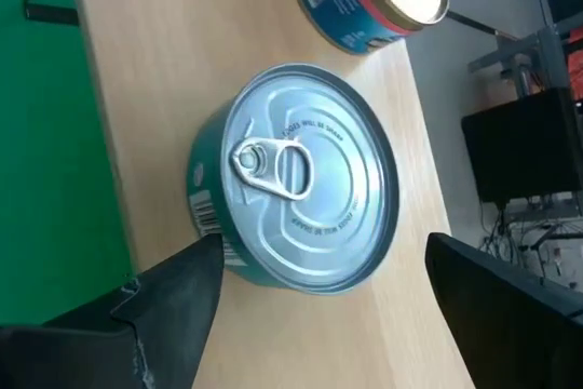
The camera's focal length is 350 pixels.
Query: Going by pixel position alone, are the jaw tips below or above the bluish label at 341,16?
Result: below
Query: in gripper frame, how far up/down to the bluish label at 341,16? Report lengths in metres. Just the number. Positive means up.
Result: 0.076
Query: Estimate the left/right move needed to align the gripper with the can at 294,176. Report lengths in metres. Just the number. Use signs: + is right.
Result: -0.013
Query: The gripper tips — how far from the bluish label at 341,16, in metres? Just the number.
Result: 0.124
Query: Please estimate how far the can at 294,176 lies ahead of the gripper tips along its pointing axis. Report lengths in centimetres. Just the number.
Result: 2.1
